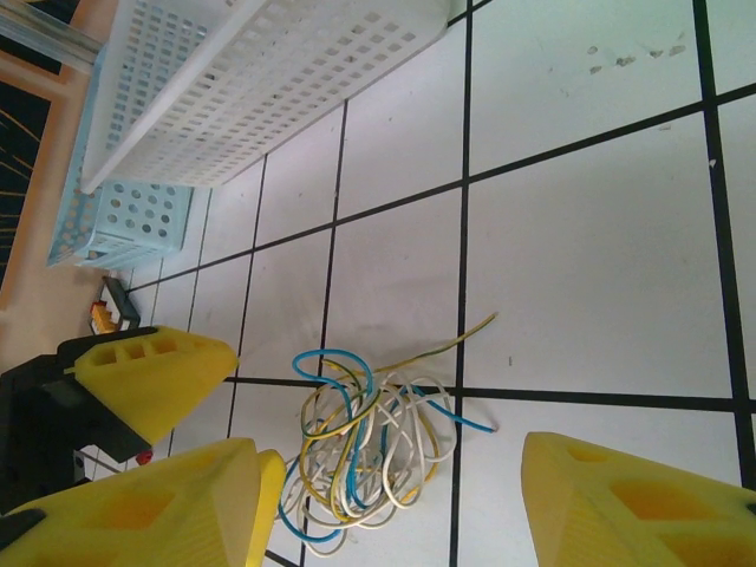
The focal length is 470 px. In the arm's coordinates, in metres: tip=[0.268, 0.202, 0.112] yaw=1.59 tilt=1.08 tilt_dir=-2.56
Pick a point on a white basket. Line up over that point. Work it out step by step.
White basket: at (210, 82)
Spot straight below the gripper: (596, 461)
Offset right in the picture ~ -0.131 m
Offset up in the picture ~ 0.197 m
Picture right, in the arm's axes = (cos(yaw), sin(yaw)) = (cos(1.59), sin(1.59)) = (-0.019, 1.000)
Picture up, in the arm's axes = (-sin(yaw), cos(yaw)) = (-1.000, -0.019)
Move = offset right * picture right + offset up * picture up = -0.131 * (-0.019, 1.000) + 0.197 * (-1.000, -0.019) = (-0.195, -0.135) m
Goal = tip + move = (0.268, 0.202) + (-0.195, -0.135) = (0.073, 0.067) m
Distance to move = sqrt((-0.195)**2 + (-0.135)**2) = 0.237 m
Lined up to begin with (within 0.02 m)? 0.237 >= 0.02, so no
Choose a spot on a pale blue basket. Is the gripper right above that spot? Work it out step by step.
Pale blue basket: at (130, 223)
Spot straight below the gripper: (596, 461)
Offset right in the picture ~ -0.368 m
Offset up in the picture ~ 0.219 m
Picture right, in the arm's axes = (cos(yaw), sin(yaw)) = (cos(1.59), sin(1.59)) = (-0.019, 1.000)
Picture up, in the arm's axes = (-sin(yaw), cos(yaw)) = (-1.000, -0.019)
Move = offset right * picture right + offset up * picture up = -0.368 * (-0.019, 1.000) + 0.219 * (-1.000, -0.019) = (-0.212, -0.372) m
Goal = tip + move = (0.268, 0.202) + (-0.212, -0.372) = (0.056, -0.170) m
Distance to move = sqrt((-0.212)**2 + (-0.372)**2) = 0.428 m
Lined up (within 0.02 m)? 0.428 >= 0.02, so no
